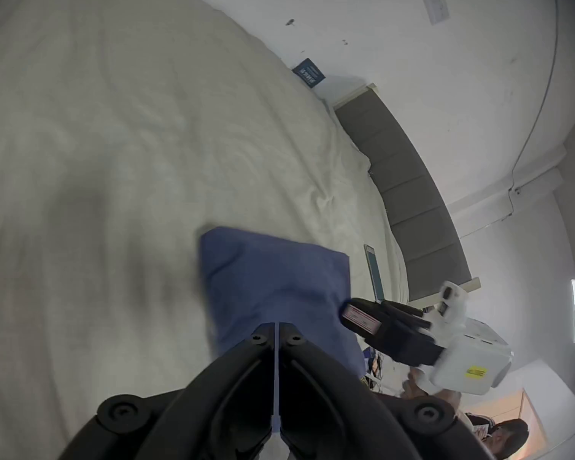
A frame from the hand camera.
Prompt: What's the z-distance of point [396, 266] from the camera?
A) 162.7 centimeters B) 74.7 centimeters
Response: B

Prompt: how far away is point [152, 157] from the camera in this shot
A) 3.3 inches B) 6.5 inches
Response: B

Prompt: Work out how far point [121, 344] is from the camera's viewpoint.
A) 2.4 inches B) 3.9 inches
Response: B

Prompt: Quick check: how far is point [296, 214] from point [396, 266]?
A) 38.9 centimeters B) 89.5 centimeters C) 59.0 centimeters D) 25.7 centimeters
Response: C

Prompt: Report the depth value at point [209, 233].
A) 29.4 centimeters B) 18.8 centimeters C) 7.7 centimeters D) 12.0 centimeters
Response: B

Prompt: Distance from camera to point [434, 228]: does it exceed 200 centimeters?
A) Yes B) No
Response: B

